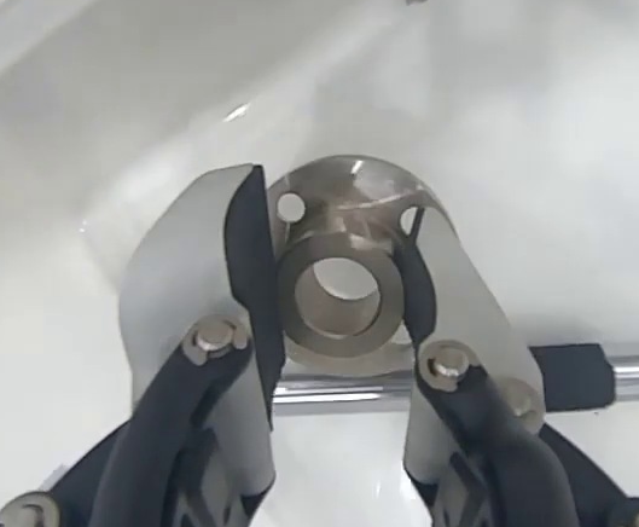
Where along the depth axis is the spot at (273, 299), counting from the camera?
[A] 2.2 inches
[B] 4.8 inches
B
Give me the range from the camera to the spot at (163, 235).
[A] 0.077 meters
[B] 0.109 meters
B
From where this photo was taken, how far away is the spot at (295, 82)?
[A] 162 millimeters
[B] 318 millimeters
A
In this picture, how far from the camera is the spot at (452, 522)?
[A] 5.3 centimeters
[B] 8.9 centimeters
B
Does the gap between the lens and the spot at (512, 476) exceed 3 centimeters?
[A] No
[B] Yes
B
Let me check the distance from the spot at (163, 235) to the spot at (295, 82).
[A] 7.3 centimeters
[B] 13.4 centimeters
A
